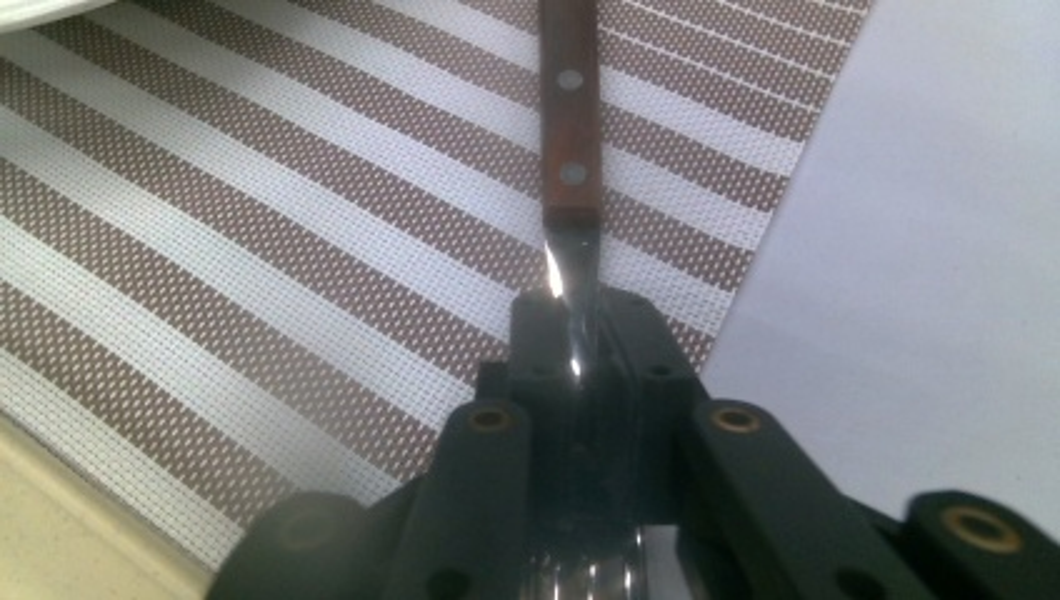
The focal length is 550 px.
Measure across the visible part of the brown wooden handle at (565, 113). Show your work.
True span ≈ 1.1 cm
Edge pixels: (544, 114), (599, 113)
Span in the image = √((599 − 544)² + (114 − 113)²) = 55 px
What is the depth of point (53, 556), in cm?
9.9
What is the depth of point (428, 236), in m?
0.125
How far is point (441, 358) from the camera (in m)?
0.114
